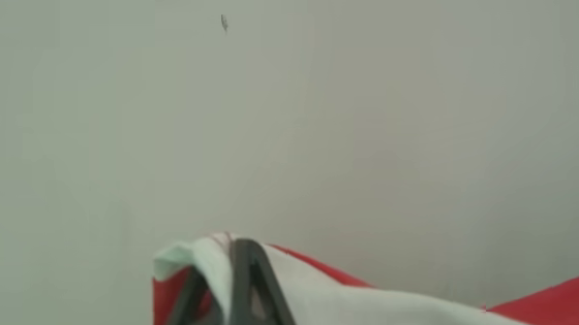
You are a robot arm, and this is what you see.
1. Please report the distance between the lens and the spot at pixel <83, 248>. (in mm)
Approximately 344 mm.
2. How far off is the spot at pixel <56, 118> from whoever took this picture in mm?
I'd estimate 308 mm.
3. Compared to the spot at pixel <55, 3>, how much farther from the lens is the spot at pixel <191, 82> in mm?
79 mm, approximately.
